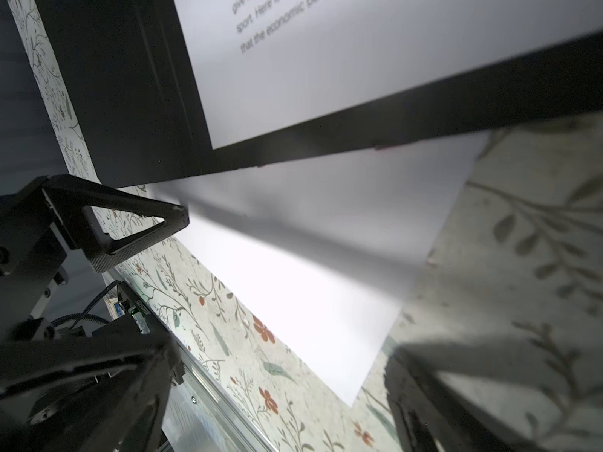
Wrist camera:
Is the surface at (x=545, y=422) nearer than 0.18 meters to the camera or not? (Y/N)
Y
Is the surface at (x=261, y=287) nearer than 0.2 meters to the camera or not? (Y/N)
Y
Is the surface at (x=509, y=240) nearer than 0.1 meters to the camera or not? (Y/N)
Y
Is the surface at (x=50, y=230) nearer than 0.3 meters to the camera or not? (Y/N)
Y
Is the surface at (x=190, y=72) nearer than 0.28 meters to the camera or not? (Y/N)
Y
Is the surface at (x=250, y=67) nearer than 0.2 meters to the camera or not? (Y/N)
Y
